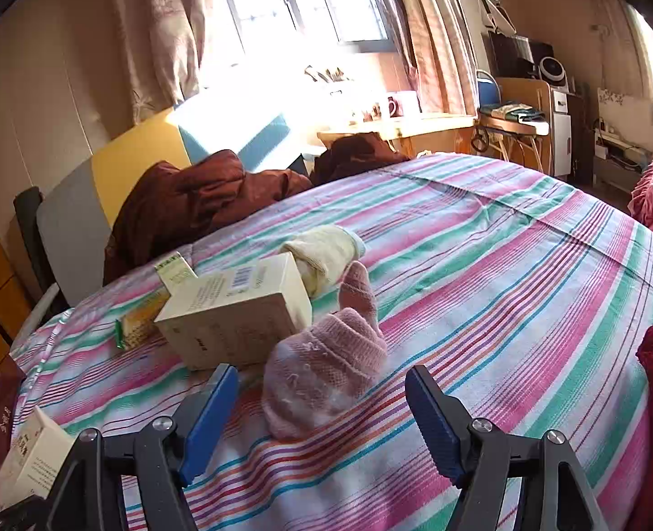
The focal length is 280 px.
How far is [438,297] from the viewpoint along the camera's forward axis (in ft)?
0.623

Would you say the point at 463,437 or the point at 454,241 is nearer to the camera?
the point at 463,437

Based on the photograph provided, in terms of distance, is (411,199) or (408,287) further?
(411,199)

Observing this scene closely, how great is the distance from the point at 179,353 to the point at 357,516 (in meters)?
0.158

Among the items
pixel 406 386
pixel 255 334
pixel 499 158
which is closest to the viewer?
pixel 406 386

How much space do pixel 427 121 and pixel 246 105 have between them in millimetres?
656

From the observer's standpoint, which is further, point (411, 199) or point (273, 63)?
point (273, 63)

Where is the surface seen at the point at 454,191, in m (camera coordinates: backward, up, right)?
(-0.345, 0.104, 0.174)

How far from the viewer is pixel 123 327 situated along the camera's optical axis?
233 mm

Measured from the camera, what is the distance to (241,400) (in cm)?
14.7

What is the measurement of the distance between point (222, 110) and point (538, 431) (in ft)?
3.646

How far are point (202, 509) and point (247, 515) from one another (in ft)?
0.091

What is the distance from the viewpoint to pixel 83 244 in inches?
29.90

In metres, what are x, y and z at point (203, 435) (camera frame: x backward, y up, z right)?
(-0.069, -0.052, -0.039)

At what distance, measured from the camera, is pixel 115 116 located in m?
0.840

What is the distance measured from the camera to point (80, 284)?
0.786 m

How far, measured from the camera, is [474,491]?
42 millimetres

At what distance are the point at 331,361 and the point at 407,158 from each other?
532mm

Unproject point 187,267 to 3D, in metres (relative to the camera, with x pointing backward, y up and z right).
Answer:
(-0.241, 0.000, -0.131)

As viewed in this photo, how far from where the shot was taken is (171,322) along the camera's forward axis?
0.528ft

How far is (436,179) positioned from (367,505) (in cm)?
41.8

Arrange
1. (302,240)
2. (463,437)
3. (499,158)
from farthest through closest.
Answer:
(499,158) > (302,240) > (463,437)

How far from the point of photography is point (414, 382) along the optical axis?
0.323ft
